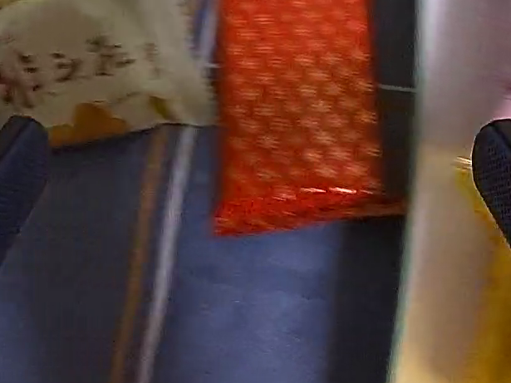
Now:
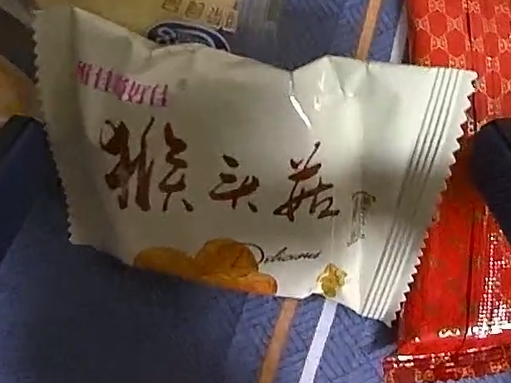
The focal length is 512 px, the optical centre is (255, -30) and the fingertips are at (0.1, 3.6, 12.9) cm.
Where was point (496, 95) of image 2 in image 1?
[278, 25]
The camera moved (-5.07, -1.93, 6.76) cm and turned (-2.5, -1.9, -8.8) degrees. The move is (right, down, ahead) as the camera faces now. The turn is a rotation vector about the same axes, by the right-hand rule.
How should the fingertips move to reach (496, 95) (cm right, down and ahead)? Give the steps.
Same point in image 1: (278, 25)
Lens distortion: too large to triangulate
Depth ≈ 12.0 cm
Right of the camera ≈ 6.3 cm
Down from the camera ≈ 3.3 cm
Offset = (right, down, depth) − fingertips = (6.3, 3.3, 12.0) − (0.1, 3.6, 12.9) = (6.2, -0.3, -0.9) cm
If I closed now, would that point be between the fingertips? no
